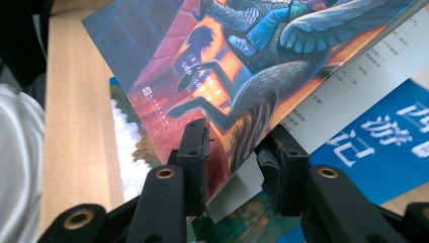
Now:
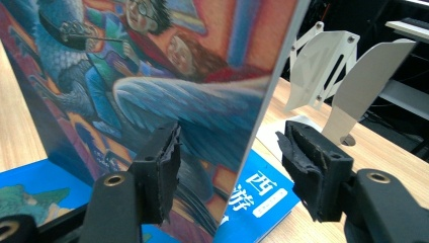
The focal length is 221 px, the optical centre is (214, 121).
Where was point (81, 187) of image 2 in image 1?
hidden
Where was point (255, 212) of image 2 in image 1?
[416, 150]
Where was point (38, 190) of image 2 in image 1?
hidden
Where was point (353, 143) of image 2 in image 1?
out of view
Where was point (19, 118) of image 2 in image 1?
hidden
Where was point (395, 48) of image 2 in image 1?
out of view
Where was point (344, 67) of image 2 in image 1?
out of view
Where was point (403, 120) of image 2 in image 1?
out of view
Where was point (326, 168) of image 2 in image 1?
on the gripper
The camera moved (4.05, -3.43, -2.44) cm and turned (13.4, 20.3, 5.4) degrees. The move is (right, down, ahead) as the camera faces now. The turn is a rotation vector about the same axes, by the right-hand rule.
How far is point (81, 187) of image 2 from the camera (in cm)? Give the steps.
Same point in image 1: hidden, so can't triangulate
Depth by eye ≈ 18.7 cm
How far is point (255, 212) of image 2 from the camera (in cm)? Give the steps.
Same point in image 1: (416, 150)
Lens distortion: small
With the camera's turn undone = (416, 150) rotated by (-13.4, -20.3, -5.4) degrees = (313, 180)
Shift in x = 313 - 255 = 58 px
Pixels from centre = 313 - 214 = 99 px
Depth = (focal length × move right - pixels from centre × move ahead) / shift = (221 × 4.05 - 99 × (-2.44)) / 58 = (895.05 - (-241.56)) / 58 = 1136.61 / 58 = 19.6 cm
